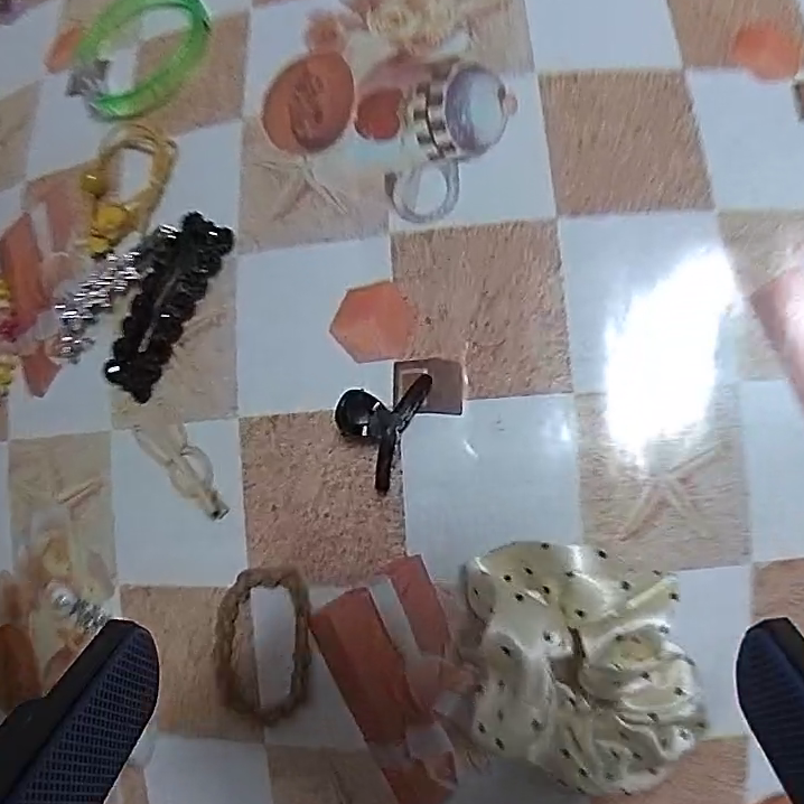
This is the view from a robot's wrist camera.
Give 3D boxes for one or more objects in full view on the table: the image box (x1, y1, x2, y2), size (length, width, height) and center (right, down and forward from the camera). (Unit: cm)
1. cream polka dot scrunchie: [464, 542, 707, 795], [9.7, 7.4, 4.8], [6.1, 9.2, 20.6] cm

